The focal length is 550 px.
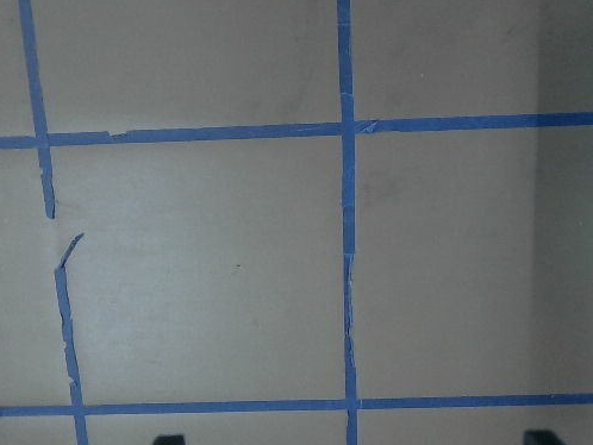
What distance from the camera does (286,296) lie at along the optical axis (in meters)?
0.471

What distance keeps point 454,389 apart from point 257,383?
0.174 metres

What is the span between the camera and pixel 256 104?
44.2cm

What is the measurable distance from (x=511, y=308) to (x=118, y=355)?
0.344 metres

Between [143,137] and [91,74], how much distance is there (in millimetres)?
62

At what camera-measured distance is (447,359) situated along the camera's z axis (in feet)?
1.559

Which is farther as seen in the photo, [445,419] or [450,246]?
[445,419]

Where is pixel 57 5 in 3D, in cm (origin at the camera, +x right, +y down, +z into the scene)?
(-18.3, -16.7, 43.5)

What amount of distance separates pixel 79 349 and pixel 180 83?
247 millimetres

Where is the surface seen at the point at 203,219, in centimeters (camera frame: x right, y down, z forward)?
(-7.7, -0.2, 46.2)

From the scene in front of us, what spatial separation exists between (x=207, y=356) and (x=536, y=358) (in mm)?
286

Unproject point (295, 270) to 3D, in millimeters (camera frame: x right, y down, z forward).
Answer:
(0, 41, 467)

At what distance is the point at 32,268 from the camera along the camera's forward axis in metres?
0.477

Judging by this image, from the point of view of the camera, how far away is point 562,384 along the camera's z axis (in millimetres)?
474

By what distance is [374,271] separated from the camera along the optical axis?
46.4 cm

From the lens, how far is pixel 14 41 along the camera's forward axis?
1.450 feet

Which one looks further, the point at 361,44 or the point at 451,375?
the point at 451,375

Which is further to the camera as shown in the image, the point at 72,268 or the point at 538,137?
the point at 72,268

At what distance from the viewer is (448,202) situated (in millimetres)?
450

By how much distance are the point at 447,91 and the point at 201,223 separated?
223mm

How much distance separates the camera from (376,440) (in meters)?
0.493
